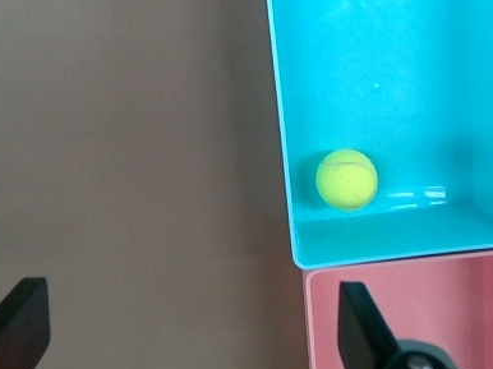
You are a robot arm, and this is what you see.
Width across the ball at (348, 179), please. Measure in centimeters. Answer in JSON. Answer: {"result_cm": 6.3}
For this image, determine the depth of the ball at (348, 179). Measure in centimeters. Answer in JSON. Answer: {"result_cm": 51.0}
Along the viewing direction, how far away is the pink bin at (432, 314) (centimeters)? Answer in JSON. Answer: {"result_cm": 58.8}
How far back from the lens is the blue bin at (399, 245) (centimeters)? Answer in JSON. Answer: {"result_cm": 49.4}
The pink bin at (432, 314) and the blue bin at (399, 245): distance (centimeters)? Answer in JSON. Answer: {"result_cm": 16.1}
